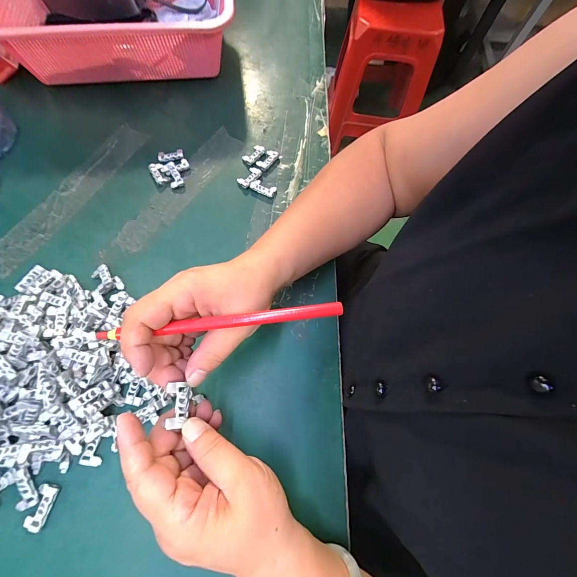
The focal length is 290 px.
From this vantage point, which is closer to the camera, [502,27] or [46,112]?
[46,112]

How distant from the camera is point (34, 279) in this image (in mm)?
291

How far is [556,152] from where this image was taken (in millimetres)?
154

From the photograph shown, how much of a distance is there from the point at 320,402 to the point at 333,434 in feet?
0.093

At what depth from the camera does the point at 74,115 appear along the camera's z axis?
38.3 cm

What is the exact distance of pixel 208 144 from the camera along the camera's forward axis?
0.378 metres

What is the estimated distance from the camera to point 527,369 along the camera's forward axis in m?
0.147

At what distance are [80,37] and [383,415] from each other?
50.4cm

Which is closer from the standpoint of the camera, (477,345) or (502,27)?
(477,345)

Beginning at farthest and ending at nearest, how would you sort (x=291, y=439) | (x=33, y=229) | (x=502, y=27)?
(x=502, y=27) → (x=33, y=229) → (x=291, y=439)

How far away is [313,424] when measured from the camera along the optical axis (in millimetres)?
264

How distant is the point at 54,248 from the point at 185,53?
0.289 metres

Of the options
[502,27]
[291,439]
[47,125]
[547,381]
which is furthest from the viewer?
[502,27]

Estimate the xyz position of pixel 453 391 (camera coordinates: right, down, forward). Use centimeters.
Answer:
(9.3, 5.8, 16.4)

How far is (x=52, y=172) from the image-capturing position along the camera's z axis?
1.158 ft

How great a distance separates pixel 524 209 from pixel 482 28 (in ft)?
6.460

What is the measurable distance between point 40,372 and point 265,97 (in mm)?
417

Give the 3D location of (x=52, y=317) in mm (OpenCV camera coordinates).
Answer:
(-214, 26, 263)

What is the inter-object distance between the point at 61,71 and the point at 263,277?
41.1 centimetres

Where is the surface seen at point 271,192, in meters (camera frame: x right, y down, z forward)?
(-0.020, -0.116, 0.350)

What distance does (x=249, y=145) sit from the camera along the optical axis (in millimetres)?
380

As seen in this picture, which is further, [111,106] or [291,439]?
[111,106]

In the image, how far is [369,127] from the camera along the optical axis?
4.049ft
